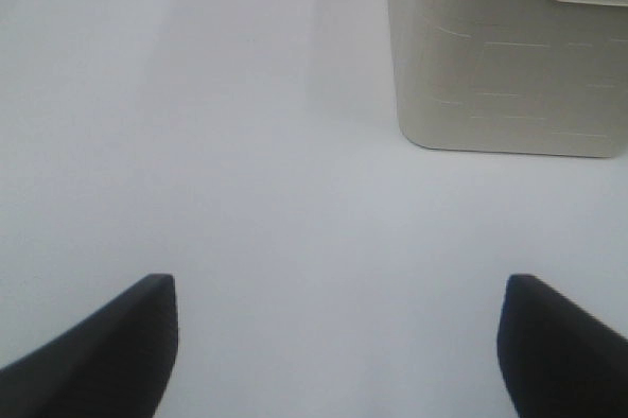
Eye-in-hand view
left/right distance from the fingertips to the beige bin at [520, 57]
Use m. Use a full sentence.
In the left-right direction, the beige bin at [520, 57] is displaced from the claw by 0.142 metres to the right.

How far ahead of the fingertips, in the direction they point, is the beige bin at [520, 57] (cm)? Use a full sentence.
In the pointing direction, the distance still to close between the jaws and the beige bin at [520, 57] is 30.1 centimetres.

